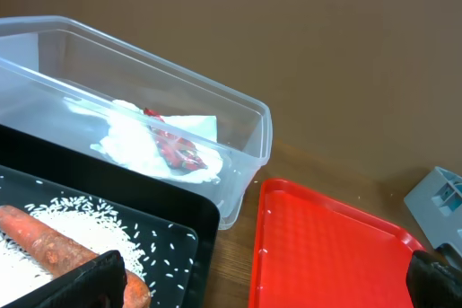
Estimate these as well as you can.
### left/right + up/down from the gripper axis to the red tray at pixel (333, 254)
8.7 cm to the right, 21.1 cm down

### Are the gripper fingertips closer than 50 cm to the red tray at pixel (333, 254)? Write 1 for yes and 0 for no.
1

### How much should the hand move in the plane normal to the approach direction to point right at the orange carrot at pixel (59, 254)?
15.4 cm to the left, 8.2 cm down

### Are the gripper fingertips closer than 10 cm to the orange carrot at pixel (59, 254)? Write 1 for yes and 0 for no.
0

